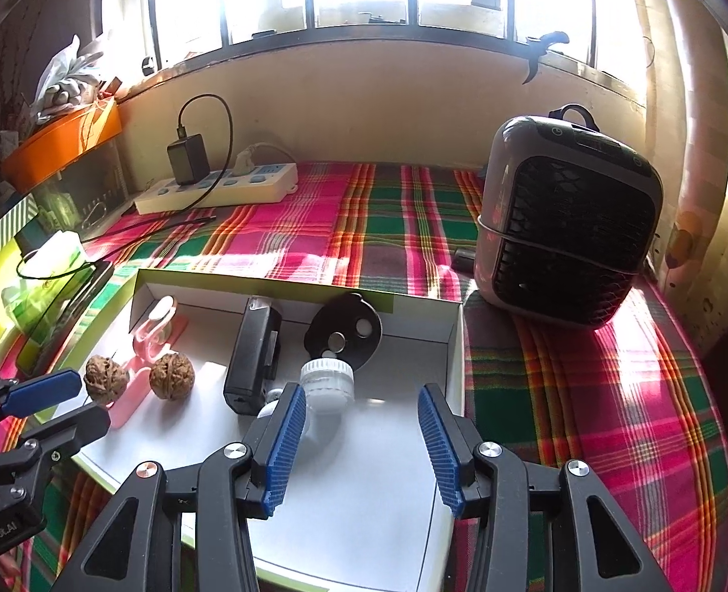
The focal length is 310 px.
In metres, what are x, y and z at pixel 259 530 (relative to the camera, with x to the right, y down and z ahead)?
(-0.048, 0.107, 0.105)

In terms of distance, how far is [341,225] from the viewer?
29.8 centimetres

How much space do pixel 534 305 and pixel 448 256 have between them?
94 millimetres

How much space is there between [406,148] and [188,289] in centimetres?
35.7

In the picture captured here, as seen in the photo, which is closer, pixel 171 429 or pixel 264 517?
pixel 264 517

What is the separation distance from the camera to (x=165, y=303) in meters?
0.184

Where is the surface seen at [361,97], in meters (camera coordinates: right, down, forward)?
(-0.002, -0.279, 0.370)

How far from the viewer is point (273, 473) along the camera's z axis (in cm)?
7.1

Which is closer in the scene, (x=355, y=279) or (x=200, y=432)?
(x=200, y=432)

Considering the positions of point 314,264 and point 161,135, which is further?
point 161,135

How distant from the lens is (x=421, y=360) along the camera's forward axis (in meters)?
0.174

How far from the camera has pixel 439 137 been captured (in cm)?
39.5

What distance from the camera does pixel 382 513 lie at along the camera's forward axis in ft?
0.371

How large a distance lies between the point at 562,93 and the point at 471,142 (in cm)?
17.3

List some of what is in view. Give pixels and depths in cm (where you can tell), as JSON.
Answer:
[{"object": "black disc", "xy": [345, 331], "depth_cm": 16.1}, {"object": "white jar", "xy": [327, 378], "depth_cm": 14.0}, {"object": "white box", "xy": [454, 348]}]

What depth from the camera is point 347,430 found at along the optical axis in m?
0.145

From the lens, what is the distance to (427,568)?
0.297ft
